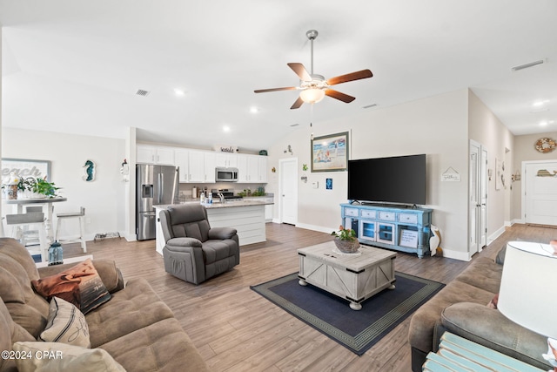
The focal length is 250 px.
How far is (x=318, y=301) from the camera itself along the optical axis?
8.97 ft

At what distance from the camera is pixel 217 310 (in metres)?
2.55

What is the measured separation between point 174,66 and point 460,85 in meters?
4.41

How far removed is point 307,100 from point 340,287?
2.13 metres

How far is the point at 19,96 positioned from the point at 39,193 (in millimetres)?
1796

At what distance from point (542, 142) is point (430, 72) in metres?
6.41

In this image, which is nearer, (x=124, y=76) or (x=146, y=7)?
(x=146, y=7)

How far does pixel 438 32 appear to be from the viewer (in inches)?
104

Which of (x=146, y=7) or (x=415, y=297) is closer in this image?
(x=146, y=7)

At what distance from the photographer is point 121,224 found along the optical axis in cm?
596

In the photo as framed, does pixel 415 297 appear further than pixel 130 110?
No

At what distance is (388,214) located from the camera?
4.66 metres

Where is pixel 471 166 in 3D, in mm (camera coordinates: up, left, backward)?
(326, -3283, -4230)

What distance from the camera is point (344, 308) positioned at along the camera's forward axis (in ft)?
8.46

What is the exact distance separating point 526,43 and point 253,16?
3.03 metres

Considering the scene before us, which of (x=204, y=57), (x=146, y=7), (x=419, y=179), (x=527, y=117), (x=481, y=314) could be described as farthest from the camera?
(x=527, y=117)

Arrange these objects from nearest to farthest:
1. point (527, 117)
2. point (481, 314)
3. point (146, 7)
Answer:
1. point (481, 314)
2. point (146, 7)
3. point (527, 117)

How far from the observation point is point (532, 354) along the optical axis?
1.05 m

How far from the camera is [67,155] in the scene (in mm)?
5301

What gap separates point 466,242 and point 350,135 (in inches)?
120

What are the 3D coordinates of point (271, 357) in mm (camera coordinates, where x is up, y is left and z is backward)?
(-1299, 49, -1882)

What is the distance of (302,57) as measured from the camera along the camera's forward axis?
10.4 feet

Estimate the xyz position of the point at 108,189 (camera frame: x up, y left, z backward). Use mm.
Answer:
(-81, 3973, -5801)
